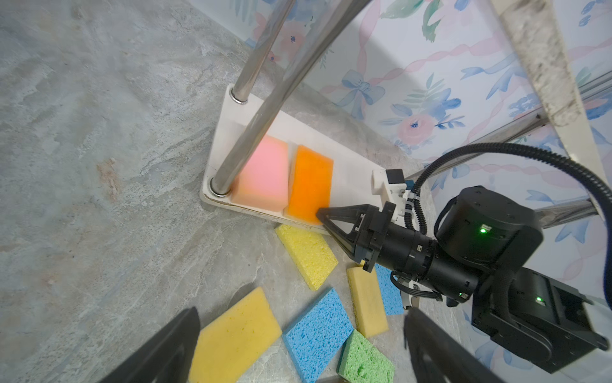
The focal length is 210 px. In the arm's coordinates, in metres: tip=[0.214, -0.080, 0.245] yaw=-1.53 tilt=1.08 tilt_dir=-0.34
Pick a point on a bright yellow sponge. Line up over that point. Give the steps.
Bright yellow sponge: pixel (309, 250)
Spot straight below the gripper: (193, 317)
Gap right in the image ≈ 0.166 m
Gap up in the image ≈ 0.097 m
Image right, in the arm's axes = (cos(yaw), sin(yaw)) = (cos(-1.53), sin(-1.53)) = (0.041, -0.999)
Image up, in the arm's axes = (-sin(yaw), cos(yaw)) = (0.999, 0.041)
Move = gap right × image right + gap up × image up = 0.166 × (0.041, -0.999) + 0.097 × (0.999, 0.041) = (0.104, -0.162) m
Target = tip + move = (0.214, -0.080) + (0.104, -0.162) = (0.318, -0.242) m
Length of the move = √(0.104² + (-0.162)²) = 0.193 m
Already lined up (within 0.02 m)? 0.193 ≥ 0.02, so no
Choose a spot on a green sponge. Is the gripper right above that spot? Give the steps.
Green sponge: pixel (366, 366)
Spot straight below the gripper: (193, 317)
Gap right in the image ≈ 0.285 m
Gap up in the image ≈ -0.071 m
Image right, in the arm's axes = (cos(yaw), sin(yaw)) = (cos(-1.53), sin(-1.53)) = (0.041, -0.999)
Image up, in the arm's axes = (-sin(yaw), cos(yaw)) = (0.999, 0.041)
Move = gap right × image right + gap up × image up = 0.285 × (0.041, -0.999) + (-0.071) × (0.999, 0.041) = (-0.059, -0.288) m
Target = tip + move = (0.214, -0.080) + (-0.059, -0.288) = (0.155, -0.368) m
Length of the move = √((-0.059)² + (-0.288)²) = 0.294 m
Lined up (within 0.02 m)? 0.294 ≥ 0.02, so no
